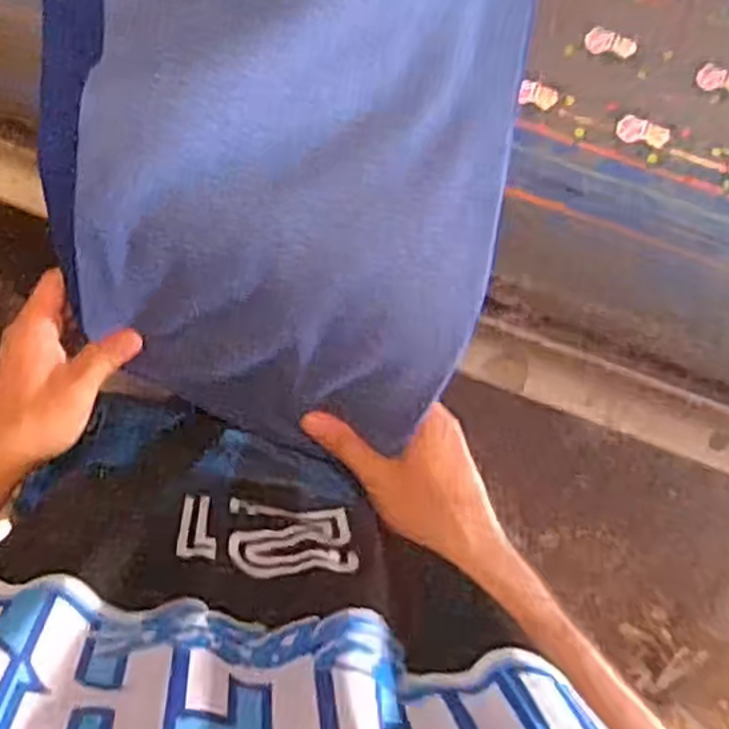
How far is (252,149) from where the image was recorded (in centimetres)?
43.7

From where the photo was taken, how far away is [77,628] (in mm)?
341

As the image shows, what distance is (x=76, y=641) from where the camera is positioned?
33.3 cm

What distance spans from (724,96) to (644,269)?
0.128 meters

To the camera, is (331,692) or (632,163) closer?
(331,692)

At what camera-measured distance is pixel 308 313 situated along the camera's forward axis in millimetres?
476

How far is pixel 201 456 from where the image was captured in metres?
0.584

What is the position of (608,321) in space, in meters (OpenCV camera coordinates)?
(0.163, -0.039, 0.600)

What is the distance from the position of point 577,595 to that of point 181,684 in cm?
143.9

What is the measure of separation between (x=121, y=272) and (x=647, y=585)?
144.9 centimetres

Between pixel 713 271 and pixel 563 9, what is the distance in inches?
8.04

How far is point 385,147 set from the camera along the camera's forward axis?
456mm

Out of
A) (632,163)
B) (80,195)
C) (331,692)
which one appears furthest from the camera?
(632,163)

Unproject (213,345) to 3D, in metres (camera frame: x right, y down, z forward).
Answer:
(-0.099, -0.015, 0.510)

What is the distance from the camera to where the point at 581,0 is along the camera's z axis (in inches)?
21.08

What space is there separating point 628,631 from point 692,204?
4.192 ft

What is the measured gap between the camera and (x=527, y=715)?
14.17 inches

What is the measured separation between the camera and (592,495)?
5.357ft

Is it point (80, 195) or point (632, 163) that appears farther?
point (632, 163)

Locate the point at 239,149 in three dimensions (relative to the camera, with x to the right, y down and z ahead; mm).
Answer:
(-72, -125, 435)

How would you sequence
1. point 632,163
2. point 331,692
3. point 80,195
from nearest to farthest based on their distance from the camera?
point 331,692 < point 80,195 < point 632,163

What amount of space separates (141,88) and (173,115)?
24 mm
